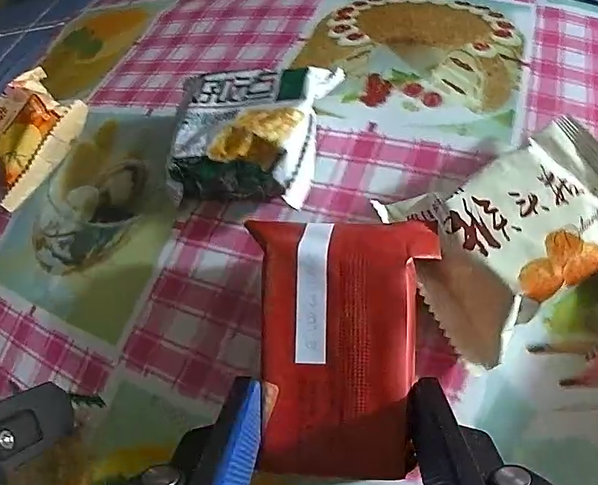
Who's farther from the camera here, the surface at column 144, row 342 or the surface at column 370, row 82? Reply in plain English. In terms of distance to the camera, between the surface at column 144, row 342 and the surface at column 370, row 82 the larger belongs to the surface at column 370, row 82.
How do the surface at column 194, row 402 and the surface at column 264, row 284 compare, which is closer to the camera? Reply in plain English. In the comparison between the surface at column 194, row 402 and the surface at column 264, row 284, the closer to the camera is the surface at column 264, row 284.
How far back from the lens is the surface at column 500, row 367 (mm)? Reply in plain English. The picture puts the surface at column 500, row 367 at a depth of 132 mm.
